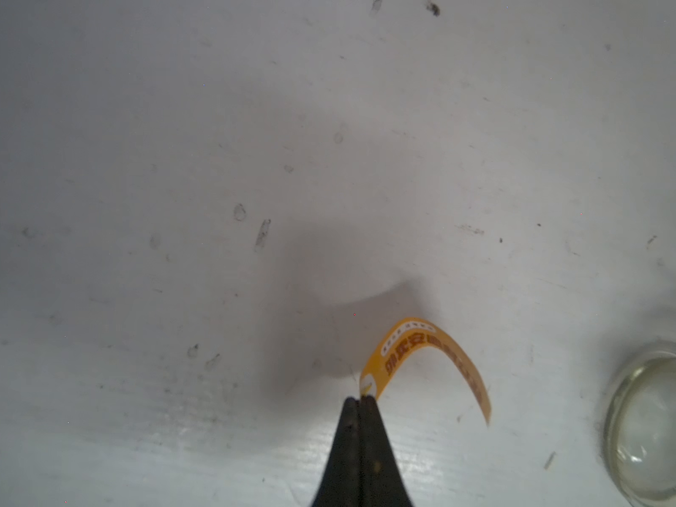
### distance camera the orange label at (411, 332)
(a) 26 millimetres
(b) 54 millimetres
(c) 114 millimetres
c

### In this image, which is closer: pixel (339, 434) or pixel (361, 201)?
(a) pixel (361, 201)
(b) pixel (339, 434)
b

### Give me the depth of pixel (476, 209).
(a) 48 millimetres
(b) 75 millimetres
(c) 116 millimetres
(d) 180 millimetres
c

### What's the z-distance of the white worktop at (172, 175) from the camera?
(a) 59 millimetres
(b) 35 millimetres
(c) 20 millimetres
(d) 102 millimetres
d

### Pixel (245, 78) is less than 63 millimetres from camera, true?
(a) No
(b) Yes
a

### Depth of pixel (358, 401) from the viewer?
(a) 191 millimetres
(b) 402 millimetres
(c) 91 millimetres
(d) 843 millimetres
c

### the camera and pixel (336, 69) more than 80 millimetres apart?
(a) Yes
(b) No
a

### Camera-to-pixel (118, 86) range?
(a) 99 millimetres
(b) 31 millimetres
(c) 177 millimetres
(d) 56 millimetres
a

